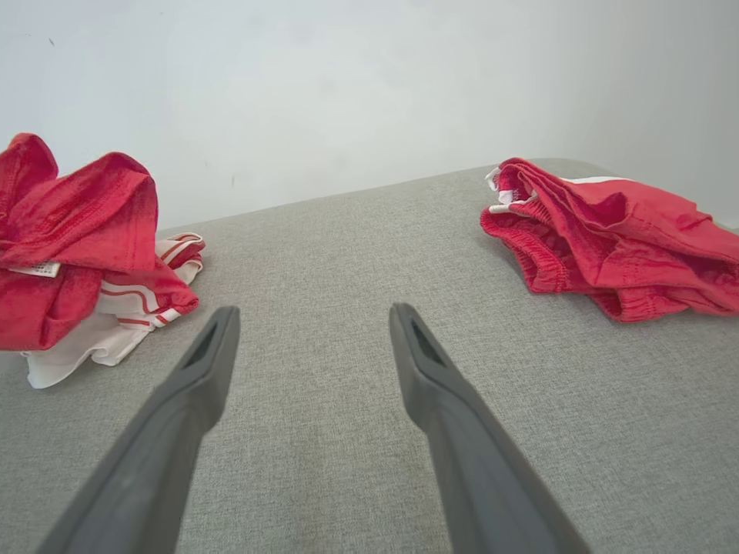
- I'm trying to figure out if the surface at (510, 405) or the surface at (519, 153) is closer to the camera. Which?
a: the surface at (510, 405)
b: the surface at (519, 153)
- a
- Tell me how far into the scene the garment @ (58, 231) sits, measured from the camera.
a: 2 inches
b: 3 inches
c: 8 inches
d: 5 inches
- c
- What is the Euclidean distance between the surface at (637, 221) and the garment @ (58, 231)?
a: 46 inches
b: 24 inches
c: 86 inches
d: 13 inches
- d
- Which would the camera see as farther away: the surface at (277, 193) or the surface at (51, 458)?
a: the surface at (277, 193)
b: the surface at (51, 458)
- a
